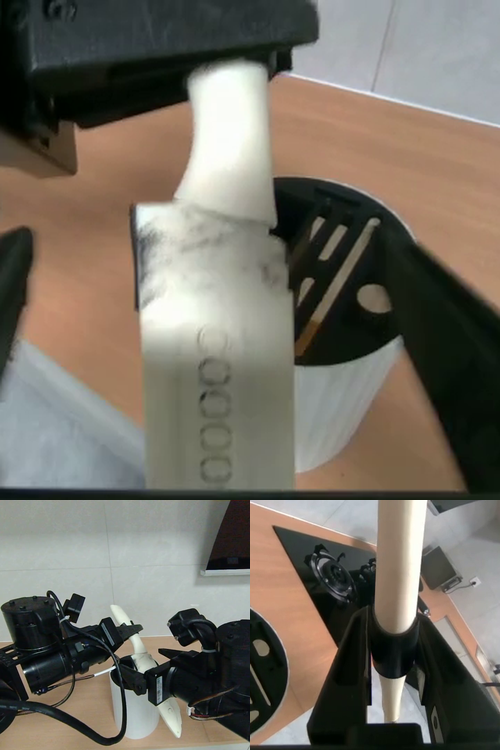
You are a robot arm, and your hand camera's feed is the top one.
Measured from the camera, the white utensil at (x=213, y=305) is 12.4 centimeters away.
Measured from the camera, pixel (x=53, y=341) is 45.8 centimeters away.
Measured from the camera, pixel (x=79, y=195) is 60.5 centimeters away.
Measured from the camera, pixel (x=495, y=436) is 8.4 centimeters away.
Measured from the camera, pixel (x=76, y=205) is 59.0 centimeters away.
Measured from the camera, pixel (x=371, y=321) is 25.5 centimeters away.
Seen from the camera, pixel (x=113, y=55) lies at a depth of 11.6 centimeters.
